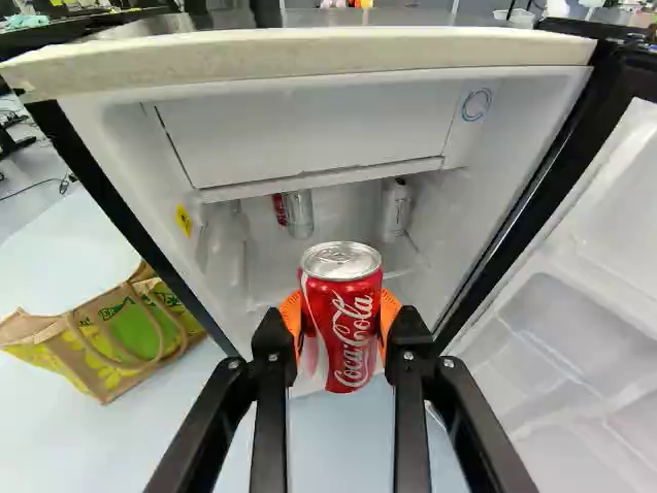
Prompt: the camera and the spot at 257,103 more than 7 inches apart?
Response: yes

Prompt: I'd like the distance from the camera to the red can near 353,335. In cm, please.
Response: about 16.1 centimetres

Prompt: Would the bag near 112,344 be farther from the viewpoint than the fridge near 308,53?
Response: yes

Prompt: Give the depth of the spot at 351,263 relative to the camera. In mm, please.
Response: about 164 millimetres

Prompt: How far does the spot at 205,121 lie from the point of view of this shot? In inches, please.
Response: about 9.4 inches

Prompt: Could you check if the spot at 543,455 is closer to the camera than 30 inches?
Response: yes

